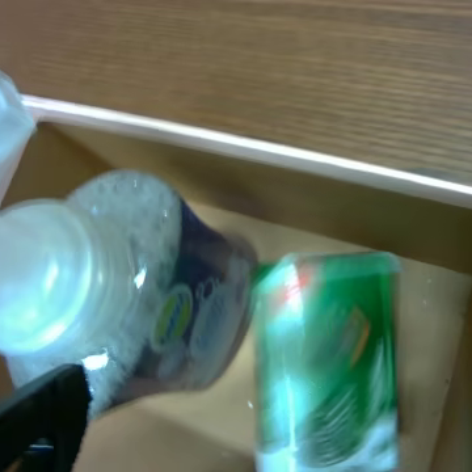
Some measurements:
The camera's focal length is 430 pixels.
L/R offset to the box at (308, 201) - Right by 1.0 centimetres
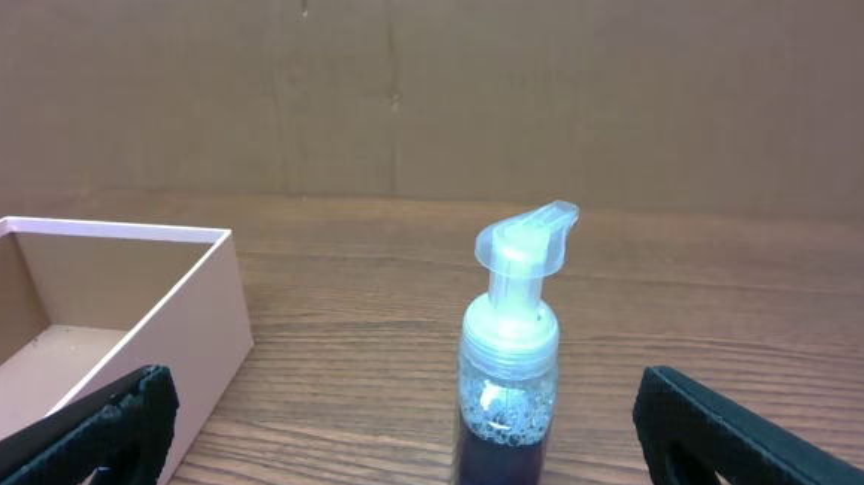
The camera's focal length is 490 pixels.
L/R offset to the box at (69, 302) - Left by 27.3 centimetres
